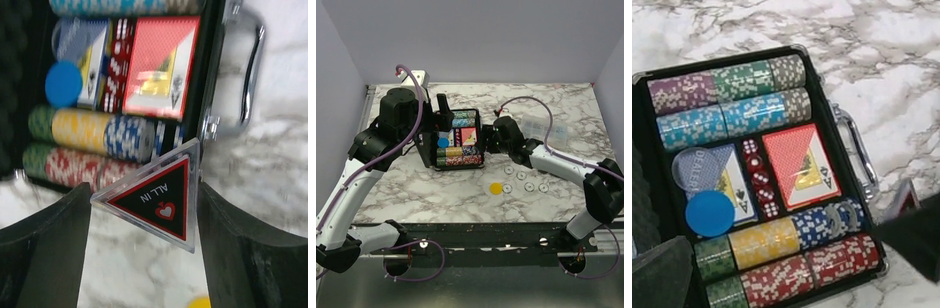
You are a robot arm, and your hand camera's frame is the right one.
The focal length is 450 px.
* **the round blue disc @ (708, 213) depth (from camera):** 46.7 cm
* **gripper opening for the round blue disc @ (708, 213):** 5.0 cm
